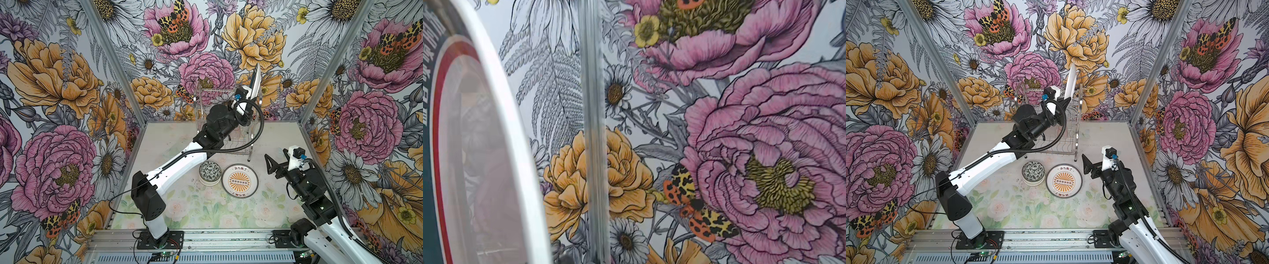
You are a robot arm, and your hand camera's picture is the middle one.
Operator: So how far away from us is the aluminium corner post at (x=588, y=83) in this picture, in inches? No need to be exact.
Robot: 27
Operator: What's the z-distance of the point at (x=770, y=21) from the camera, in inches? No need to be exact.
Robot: 21
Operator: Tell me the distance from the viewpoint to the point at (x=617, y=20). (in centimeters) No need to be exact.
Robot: 65
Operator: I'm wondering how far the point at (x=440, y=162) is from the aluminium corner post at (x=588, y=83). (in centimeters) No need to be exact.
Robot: 54
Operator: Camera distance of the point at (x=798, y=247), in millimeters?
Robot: 609
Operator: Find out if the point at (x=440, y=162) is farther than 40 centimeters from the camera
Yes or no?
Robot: no
